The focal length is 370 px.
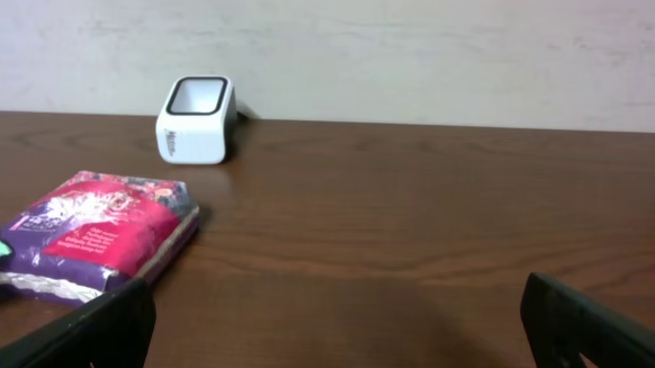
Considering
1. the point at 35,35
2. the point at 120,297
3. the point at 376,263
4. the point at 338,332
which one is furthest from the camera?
the point at 35,35

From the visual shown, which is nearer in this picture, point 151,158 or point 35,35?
point 151,158

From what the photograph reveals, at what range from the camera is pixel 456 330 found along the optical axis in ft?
0.897

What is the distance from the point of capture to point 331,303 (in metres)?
0.295

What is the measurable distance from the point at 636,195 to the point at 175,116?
56.9 centimetres

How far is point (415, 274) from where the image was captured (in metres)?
0.321

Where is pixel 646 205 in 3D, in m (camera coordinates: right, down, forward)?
(0.365, 0.024, 0.409)

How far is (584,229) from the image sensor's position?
373 mm

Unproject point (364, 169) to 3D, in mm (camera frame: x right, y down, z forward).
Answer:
(48, -19, 475)

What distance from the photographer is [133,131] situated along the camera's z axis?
575mm

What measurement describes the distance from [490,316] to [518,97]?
406mm

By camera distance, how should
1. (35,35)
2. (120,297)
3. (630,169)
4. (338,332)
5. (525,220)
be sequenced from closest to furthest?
(120,297) → (338,332) → (525,220) → (630,169) → (35,35)

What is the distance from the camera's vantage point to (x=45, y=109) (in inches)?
25.23

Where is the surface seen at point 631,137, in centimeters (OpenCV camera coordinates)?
(47.6, -7.2, 55.8)

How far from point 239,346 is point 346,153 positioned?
0.308 metres

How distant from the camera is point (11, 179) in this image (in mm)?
457

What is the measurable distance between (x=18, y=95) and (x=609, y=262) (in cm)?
87.9

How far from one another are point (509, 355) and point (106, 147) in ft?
1.806

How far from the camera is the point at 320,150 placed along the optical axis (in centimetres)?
51.9

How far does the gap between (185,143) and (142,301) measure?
0.406 meters

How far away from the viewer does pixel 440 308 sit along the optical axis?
0.952ft
